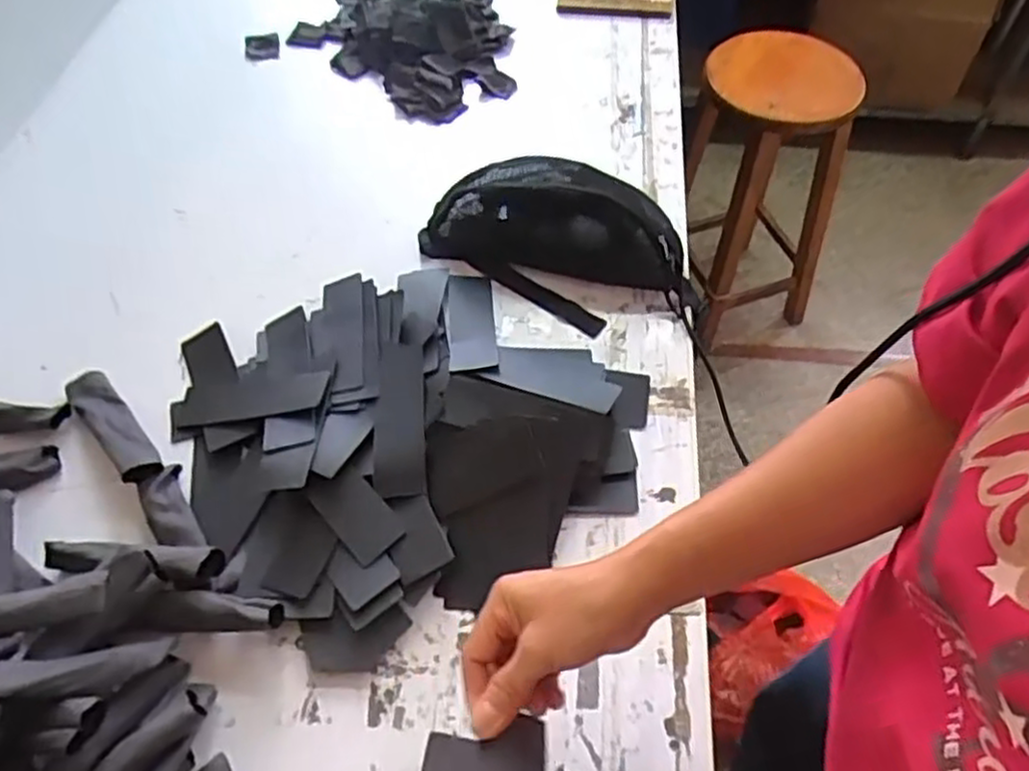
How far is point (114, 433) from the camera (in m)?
0.68
